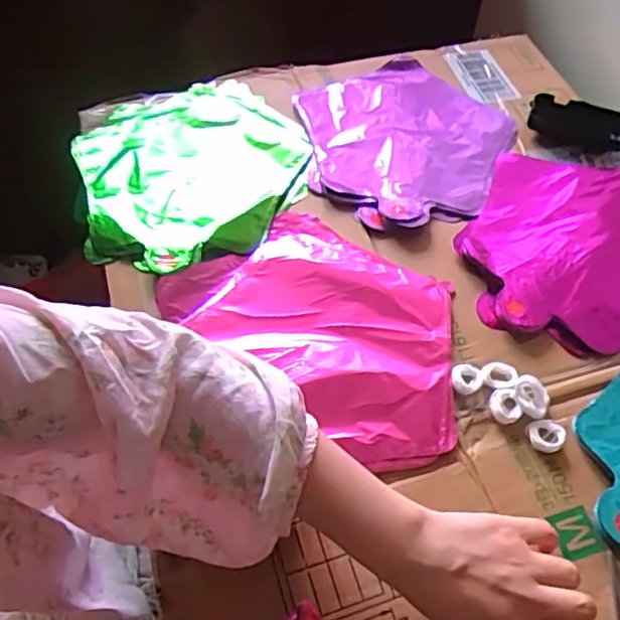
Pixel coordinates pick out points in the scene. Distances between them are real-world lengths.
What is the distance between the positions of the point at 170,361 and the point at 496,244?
1.200 ft

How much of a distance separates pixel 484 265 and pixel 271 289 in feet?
0.666

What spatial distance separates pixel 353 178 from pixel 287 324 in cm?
19.4

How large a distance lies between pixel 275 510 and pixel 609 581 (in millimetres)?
249

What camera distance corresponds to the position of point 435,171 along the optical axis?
66.3 centimetres

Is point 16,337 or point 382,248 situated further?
point 382,248

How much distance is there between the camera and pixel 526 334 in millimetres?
552

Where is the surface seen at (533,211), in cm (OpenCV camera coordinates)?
(23.0, -10.1, 63.3)

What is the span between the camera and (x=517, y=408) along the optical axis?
49.8 centimetres

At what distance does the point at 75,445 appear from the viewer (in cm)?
37.5

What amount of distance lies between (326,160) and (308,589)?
0.425 m

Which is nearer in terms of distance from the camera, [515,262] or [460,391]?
[460,391]

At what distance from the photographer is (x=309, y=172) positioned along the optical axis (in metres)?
0.656

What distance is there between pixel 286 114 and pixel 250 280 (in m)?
0.260

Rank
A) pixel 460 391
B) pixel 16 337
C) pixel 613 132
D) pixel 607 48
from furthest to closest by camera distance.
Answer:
pixel 607 48 > pixel 613 132 > pixel 460 391 > pixel 16 337

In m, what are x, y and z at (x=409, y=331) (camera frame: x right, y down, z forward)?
(0.087, 0.019, 0.539)

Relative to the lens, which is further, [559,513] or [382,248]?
[382,248]

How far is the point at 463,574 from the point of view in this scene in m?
0.374

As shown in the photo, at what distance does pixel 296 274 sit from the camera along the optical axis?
573mm

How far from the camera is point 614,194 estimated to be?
0.658 m

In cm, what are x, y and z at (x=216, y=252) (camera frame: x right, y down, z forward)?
(-8.8, -5.5, 58.4)

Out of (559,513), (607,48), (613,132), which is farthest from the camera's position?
(607,48)

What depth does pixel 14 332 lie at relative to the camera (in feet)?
1.037
